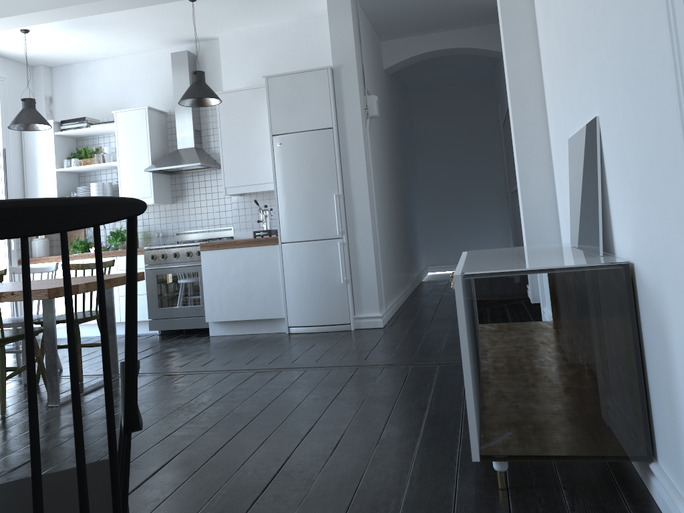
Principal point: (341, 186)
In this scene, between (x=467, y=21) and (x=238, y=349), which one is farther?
(x=467, y=21)

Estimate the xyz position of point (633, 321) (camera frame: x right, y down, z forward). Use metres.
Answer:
(1.69, 0.78, 3.41)

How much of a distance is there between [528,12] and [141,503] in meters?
3.23

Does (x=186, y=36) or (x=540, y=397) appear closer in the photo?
(x=186, y=36)

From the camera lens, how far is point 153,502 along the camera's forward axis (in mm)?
2116

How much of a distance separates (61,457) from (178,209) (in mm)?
4025

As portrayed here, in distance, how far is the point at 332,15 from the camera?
17.8 ft

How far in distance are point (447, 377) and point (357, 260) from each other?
197 cm

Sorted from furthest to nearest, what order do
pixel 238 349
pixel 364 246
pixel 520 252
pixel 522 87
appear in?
pixel 364 246, pixel 238 349, pixel 522 87, pixel 520 252

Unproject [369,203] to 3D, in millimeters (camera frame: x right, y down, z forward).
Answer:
(249, 153, 5273)

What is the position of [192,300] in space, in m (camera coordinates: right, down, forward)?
(-1.46, 1.11, 5.74)

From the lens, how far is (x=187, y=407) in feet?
10.7

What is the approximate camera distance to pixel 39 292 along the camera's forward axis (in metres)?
3.44

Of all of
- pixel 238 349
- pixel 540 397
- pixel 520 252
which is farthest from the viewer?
pixel 540 397

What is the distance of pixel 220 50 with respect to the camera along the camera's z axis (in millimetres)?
6340

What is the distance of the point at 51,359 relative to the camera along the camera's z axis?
357 centimetres

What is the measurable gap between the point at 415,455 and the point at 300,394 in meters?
1.14

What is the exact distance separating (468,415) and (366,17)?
4962 mm

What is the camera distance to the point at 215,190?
6438 millimetres

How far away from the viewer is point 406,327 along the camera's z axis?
5.08 m

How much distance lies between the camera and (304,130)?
5.35 metres

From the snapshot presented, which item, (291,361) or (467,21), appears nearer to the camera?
(291,361)

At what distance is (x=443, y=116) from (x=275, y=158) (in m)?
5.16
